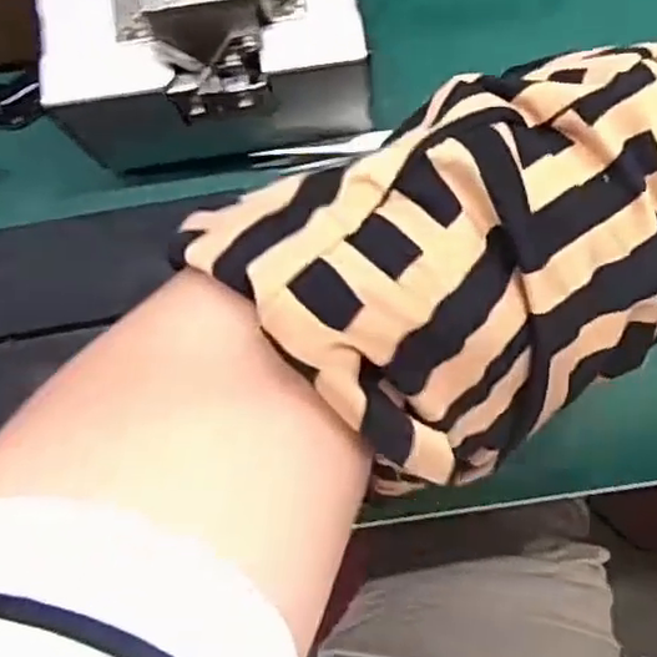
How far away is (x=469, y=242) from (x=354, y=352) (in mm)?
41

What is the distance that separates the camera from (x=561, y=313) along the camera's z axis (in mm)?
191

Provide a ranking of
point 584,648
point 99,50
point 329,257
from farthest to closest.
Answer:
point 584,648 → point 99,50 → point 329,257

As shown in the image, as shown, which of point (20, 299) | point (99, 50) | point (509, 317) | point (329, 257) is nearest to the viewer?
point (329, 257)

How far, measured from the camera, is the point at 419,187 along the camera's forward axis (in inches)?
6.79

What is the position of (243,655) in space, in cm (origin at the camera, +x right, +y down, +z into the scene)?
(-1.4, 5.7, 14.6)

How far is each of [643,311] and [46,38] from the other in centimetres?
24.4

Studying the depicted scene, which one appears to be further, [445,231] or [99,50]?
[99,50]

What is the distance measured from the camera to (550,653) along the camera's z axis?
554 millimetres

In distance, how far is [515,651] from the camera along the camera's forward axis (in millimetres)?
551

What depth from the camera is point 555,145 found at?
212 millimetres

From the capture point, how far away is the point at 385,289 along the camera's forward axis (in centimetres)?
16.4

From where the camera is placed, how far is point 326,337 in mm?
152

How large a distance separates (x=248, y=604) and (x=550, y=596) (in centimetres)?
46.5

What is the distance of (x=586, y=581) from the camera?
22.76 inches

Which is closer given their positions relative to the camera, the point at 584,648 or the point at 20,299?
the point at 20,299

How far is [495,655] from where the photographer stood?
54.9cm

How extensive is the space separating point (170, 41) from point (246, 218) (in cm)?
14.6

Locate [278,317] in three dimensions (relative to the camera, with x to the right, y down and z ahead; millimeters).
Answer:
(-9, -3, 154)

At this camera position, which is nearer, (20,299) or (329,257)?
(329,257)

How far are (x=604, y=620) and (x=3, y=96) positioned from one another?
0.514 m

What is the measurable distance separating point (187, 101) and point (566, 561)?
43.0cm

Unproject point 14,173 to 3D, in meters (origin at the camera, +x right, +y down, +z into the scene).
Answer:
(-0.157, -0.078, 0.396)
